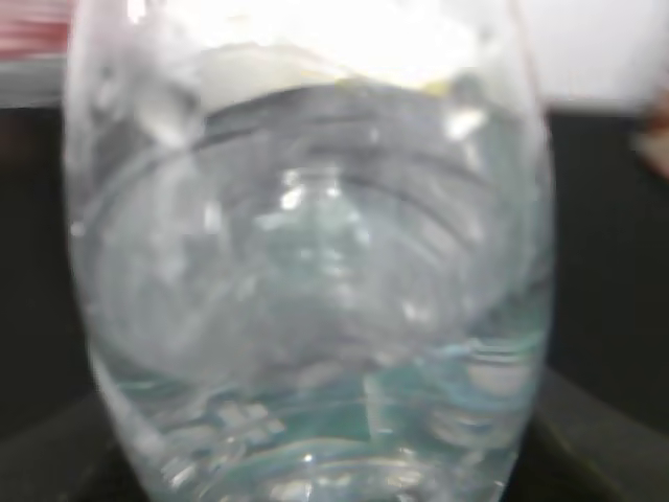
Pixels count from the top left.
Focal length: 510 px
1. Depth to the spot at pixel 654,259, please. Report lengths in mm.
194 millimetres
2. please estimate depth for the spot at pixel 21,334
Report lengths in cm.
18.2 centimetres
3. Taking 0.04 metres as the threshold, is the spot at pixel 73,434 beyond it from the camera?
yes
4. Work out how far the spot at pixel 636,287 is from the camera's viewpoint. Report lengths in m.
0.185 metres
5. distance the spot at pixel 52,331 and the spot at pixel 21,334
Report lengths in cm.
1.1 centimetres
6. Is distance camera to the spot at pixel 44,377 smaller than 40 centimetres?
yes
